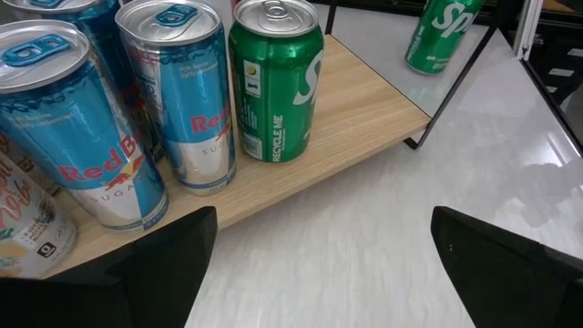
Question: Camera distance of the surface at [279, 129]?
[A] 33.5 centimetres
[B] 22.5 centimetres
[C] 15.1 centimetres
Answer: B

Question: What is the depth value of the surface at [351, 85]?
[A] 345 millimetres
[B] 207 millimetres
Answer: A

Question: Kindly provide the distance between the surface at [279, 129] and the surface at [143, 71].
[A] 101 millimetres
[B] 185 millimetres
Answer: A

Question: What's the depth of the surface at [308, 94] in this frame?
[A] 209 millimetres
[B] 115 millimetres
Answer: A

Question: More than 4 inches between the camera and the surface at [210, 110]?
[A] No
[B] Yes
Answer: B

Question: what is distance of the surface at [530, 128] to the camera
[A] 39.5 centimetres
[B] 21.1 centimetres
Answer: A

